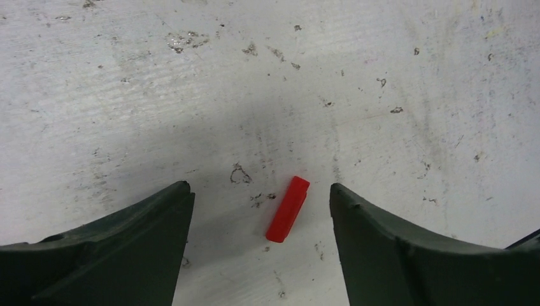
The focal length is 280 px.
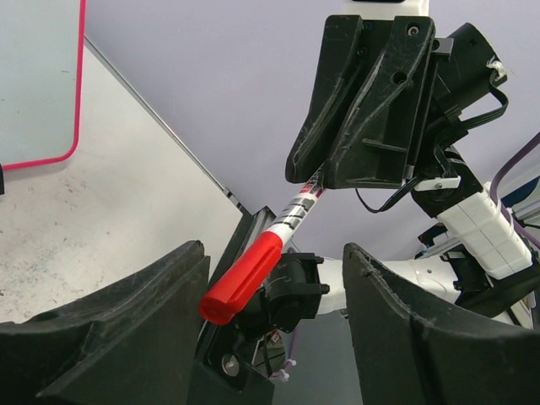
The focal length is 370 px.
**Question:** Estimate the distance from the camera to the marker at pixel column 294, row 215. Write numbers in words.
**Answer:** One hundred fifty-six millimetres

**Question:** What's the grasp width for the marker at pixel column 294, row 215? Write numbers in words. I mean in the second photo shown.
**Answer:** Twelve millimetres

